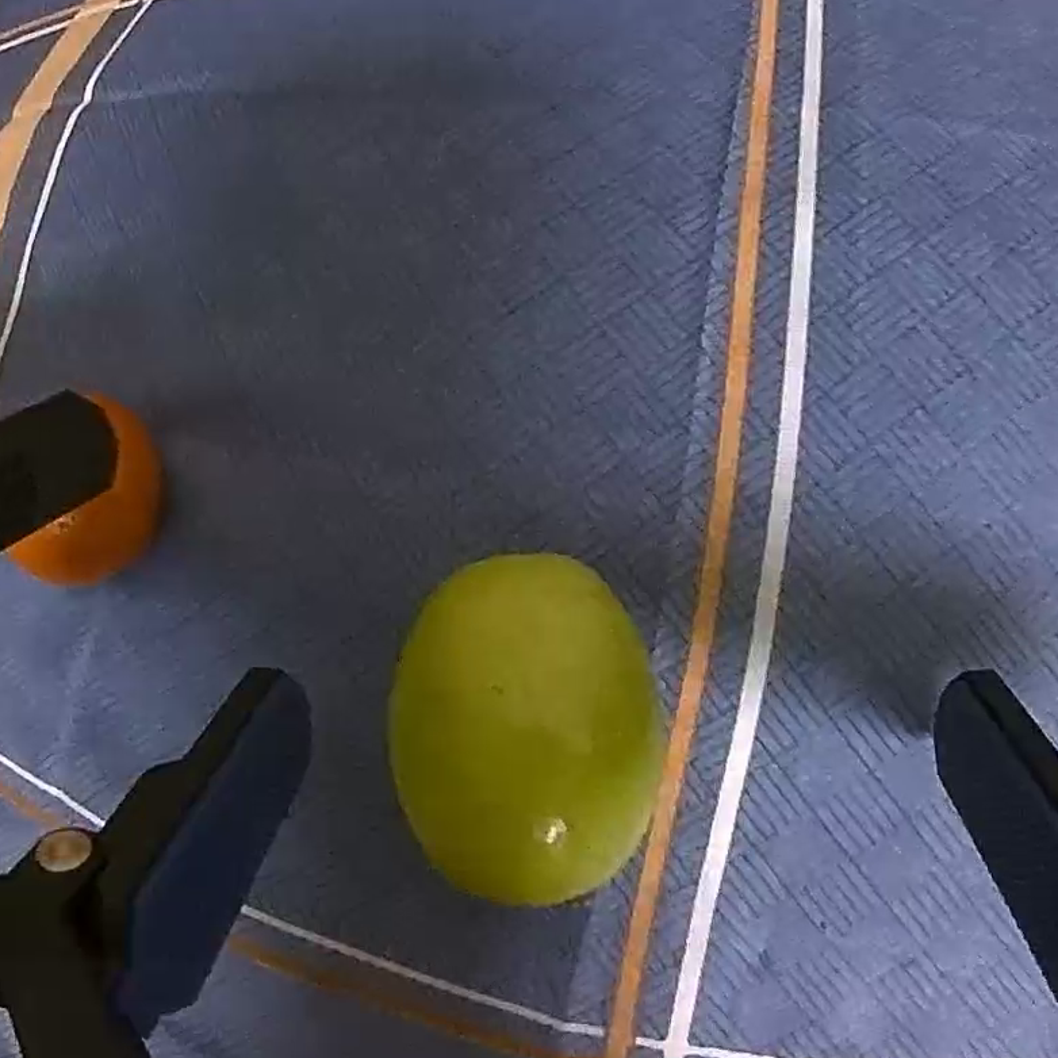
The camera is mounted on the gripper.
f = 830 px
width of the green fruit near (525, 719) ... 37 mm.
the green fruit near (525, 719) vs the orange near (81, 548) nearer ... The green fruit.
